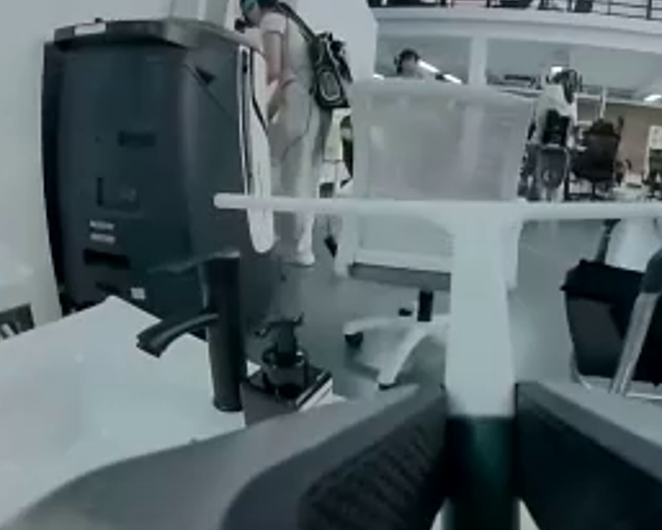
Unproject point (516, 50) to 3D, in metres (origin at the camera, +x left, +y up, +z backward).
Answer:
(-2.564, 3.127, -4.616)

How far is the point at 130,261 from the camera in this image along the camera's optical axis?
119.7 cm

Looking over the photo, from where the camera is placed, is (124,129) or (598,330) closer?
(598,330)

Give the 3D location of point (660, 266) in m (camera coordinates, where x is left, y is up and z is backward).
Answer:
(-0.466, -0.023, -0.434)

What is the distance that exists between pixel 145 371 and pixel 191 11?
92.96 inches

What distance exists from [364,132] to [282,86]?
3.610ft

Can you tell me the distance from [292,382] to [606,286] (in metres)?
0.766

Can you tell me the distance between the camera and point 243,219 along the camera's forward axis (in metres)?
1.400

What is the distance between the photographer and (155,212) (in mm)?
1147

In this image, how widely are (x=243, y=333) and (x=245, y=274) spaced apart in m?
1.038

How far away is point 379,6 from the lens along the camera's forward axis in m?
5.248

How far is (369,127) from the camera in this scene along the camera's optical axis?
90.7cm

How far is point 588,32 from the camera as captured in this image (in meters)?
3.630

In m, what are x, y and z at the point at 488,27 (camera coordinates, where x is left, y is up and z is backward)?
(-1.990, 3.252, -4.342)

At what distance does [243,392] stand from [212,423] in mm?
78

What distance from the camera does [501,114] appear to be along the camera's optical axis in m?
0.766

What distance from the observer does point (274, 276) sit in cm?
165.2

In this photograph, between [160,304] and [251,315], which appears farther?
[251,315]

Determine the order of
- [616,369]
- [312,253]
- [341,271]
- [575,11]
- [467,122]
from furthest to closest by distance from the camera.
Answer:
[575,11] > [312,253] > [341,271] > [467,122] > [616,369]

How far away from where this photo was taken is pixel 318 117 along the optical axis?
192.9 cm

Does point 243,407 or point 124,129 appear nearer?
point 243,407

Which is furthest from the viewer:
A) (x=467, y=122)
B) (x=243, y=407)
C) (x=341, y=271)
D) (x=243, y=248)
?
(x=243, y=248)

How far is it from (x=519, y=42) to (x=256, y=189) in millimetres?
4923
